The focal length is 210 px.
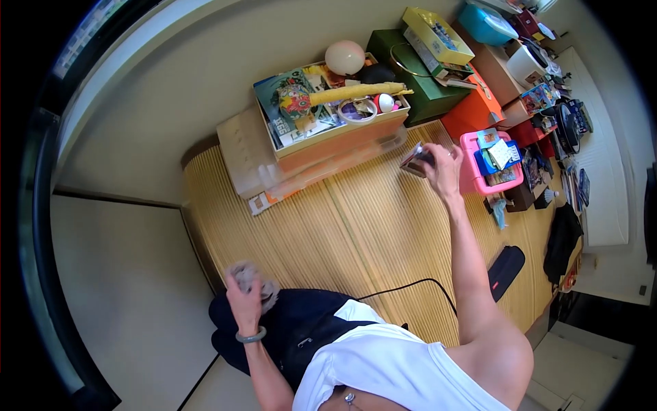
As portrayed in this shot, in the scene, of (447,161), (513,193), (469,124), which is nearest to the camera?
(447,161)

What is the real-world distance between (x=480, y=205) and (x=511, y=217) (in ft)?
0.696

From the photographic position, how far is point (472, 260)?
0.355m

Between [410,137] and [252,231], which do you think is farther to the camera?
[410,137]

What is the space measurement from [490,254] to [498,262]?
0.151ft

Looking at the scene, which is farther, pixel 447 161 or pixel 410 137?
pixel 410 137

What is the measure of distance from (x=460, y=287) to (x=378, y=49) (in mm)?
633

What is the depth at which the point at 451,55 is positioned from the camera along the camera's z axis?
33.5 cm

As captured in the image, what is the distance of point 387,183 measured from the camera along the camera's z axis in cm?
61.3

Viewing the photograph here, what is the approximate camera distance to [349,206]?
60.0cm

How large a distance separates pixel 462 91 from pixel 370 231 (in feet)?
1.640

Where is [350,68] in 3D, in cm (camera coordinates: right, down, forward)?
(2.5, -34.7, 40.5)

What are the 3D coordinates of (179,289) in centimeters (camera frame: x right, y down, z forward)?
(-130.8, 59.6, 127.5)

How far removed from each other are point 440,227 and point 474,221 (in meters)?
0.143

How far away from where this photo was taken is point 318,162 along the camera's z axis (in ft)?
1.884

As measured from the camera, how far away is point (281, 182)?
0.556 m

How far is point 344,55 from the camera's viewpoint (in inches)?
15.24

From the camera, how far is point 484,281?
32.7 cm

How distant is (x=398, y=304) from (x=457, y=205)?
379 mm

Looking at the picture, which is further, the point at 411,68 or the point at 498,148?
the point at 498,148

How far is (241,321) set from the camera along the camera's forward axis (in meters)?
0.341

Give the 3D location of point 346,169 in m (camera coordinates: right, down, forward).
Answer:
(0.019, -0.136, 0.603)

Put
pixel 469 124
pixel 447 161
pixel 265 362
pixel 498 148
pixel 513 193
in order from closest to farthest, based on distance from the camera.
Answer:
pixel 265 362 < pixel 447 161 < pixel 498 148 < pixel 469 124 < pixel 513 193
